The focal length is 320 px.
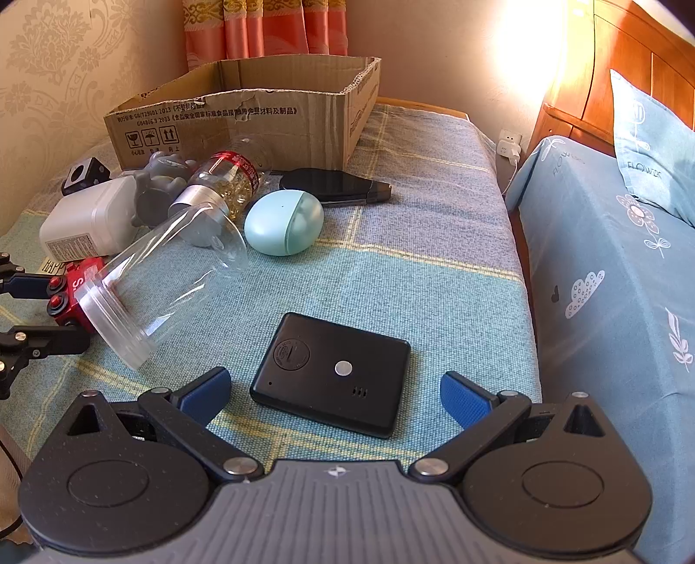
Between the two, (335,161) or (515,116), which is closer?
(335,161)

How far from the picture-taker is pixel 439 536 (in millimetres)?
38

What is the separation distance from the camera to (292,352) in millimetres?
152

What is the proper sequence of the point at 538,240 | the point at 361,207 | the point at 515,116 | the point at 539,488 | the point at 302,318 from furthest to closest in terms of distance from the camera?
the point at 515,116, the point at 538,240, the point at 361,207, the point at 302,318, the point at 539,488

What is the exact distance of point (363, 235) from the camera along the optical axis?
21.8 cm

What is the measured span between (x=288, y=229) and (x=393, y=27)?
3.374 feet

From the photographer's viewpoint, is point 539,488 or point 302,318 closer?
point 539,488

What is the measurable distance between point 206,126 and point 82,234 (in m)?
0.136

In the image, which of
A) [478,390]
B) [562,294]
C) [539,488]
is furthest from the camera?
[562,294]

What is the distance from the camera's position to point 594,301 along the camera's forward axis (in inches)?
18.09

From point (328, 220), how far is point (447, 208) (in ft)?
0.315

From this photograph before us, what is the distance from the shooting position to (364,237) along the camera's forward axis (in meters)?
0.217

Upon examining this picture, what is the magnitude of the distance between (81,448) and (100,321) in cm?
8.8

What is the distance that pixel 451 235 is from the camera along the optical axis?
223 mm

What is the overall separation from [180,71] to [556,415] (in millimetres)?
774

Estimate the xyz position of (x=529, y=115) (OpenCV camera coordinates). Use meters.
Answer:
(0.687, -0.650, 0.865)

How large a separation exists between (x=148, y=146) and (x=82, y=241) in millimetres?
128

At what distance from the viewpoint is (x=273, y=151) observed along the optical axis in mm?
246

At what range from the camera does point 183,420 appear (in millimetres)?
71

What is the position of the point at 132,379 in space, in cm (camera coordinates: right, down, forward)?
(-11.1, 4.5, 14.6)

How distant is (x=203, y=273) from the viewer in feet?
0.639

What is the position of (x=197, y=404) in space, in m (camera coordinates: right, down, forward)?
(-0.047, 0.036, 0.098)

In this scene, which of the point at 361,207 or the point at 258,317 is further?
the point at 361,207
